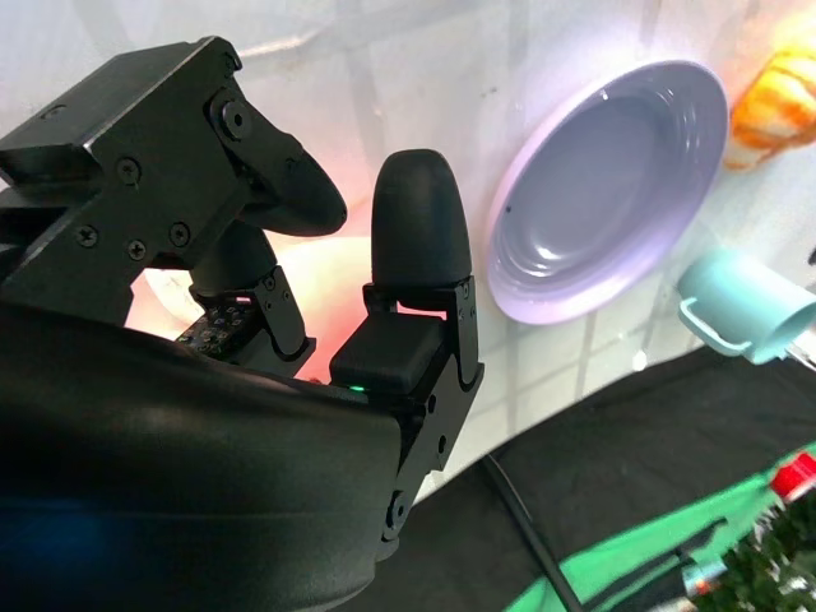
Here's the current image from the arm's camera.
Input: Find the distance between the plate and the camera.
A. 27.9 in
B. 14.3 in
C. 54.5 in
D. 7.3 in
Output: B
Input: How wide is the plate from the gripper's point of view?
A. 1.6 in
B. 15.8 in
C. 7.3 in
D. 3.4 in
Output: C
